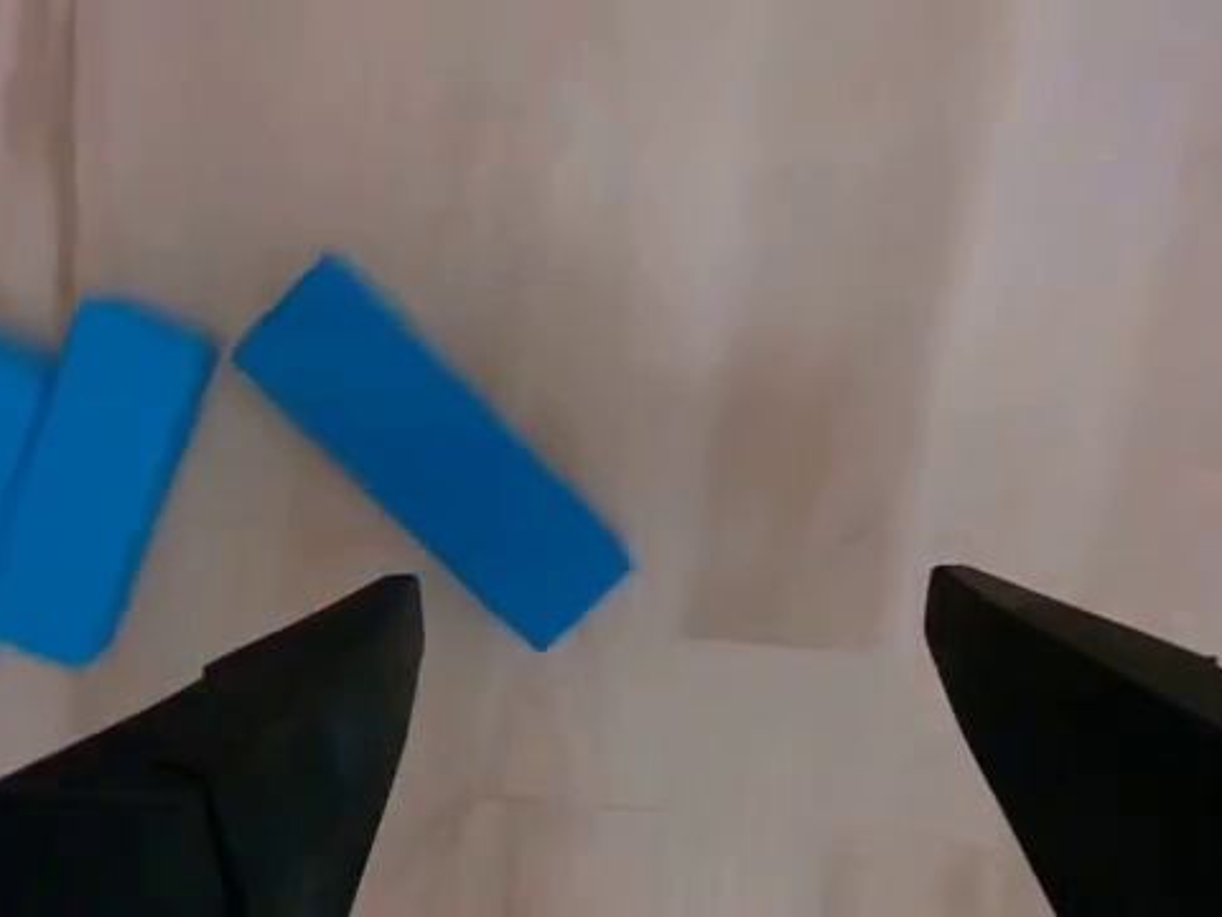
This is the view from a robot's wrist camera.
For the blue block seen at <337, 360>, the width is 0.028 m.
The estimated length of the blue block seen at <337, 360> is 0.086 m.
